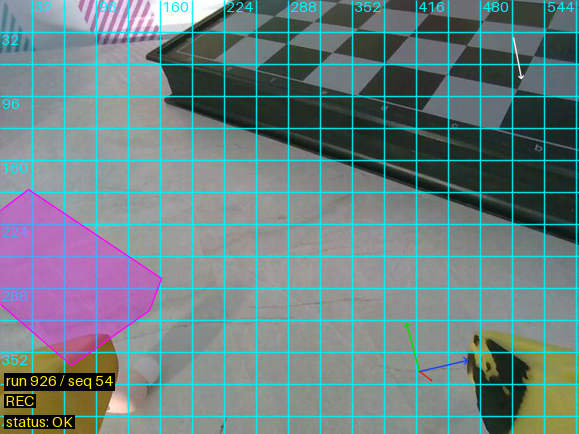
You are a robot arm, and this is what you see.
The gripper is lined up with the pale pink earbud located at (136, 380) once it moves 6.7 cm left and 5.9 cm down.
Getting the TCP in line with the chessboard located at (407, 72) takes 7.5 cm right and 5.6 cm up.
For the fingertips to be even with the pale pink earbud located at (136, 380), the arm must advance 3.9 cm.
